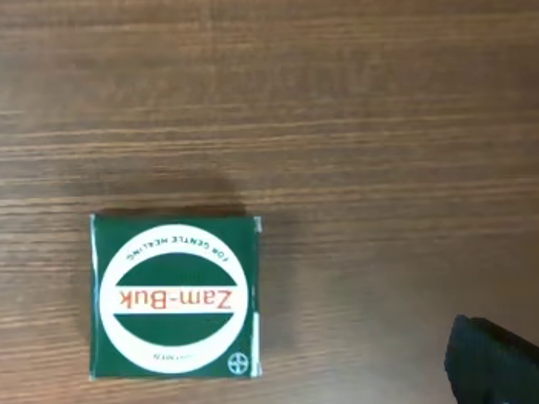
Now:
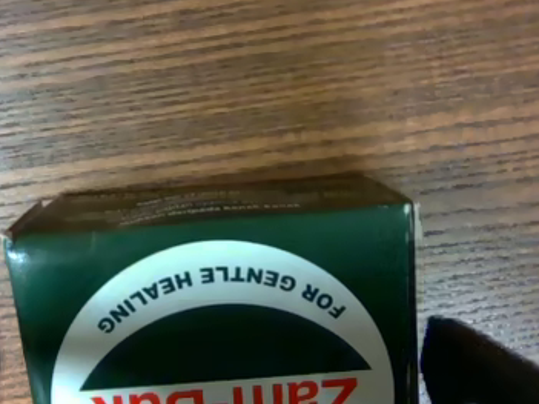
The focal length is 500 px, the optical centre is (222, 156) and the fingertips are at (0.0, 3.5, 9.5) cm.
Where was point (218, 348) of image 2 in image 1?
[175, 271]
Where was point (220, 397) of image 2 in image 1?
[174, 294]
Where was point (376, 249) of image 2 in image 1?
[243, 234]
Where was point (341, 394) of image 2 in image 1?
[225, 296]
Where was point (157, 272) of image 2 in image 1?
[153, 236]
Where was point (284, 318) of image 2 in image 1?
[203, 260]
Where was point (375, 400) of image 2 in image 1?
[239, 301]
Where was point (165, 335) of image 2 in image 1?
[153, 264]
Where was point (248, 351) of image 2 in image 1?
[187, 274]
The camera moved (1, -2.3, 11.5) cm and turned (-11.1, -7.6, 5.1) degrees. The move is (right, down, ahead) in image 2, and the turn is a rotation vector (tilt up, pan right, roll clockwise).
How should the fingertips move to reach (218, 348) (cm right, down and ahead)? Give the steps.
Match in image 1: (175, 271)
Lens distortion: small
Without the rotation = (175, 271) rotated by (11.1, 7.6, -5.1) degrees = (248, 173)
Shift in y = 173 - 348 = -175 px
Pixels from centre = 173 - 156 = 17 px
Depth = (focal length * move down - pixels from centre * move ahead) / shift = (500 * (-2.3) - 17 * 11.5) / (-175) = (-1150 - 195.5) / (-175) = -1345.5 / (-175) = 7.7 cm
Right of the camera = (x - centre x) * depth / focal length = (218 - 222) * 7.7 / 500 = -0.1 cm
Down from the camera = (y - centre y) * depth / focal length = (348 - 156) * 7.7 / 500 = 3.0 cm
From the fingertips = (right, down, depth) - fingertips = (-0.1, 3.0, 7.7) - (0.0, 3.5, 9.5) = (-0.1, -0.5, -1.8) cm
Between the fingers? maybe
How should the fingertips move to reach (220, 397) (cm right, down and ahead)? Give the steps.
Match in image 1: (174, 294)
Lens distortion: small
Without the rotation = (174, 294) rotated by (11.1, 7.6, -5.1) degrees = (249, 194)
Shift in y = 194 - 397 = -203 px
Pixels from centre = 194 - 156 = 38 px
Depth = (focal length * move down - pixels from centre * move ahead) / shift = (500 * (-2.3) - 38 * 11.5) / (-203) = (-1150 - 437) / (-203) = -1587 / (-203) = 7.8 cm
Right of the camera = (x - centre x) * depth / focal length = (220 - 222) * 7.8 / 500 = 0.0 cm
Down from the camera = (y - centre y) * depth / focal length = (397 - 156) * 7.8 / 500 = 3.8 cm
From the fingertips = (right, down, depth) - fingertips = (0.0, 3.8, 7.8) - (0.0, 3.5, 9.5) = (0.0, 0.3, -1.7) cm
Between the fingers? yes
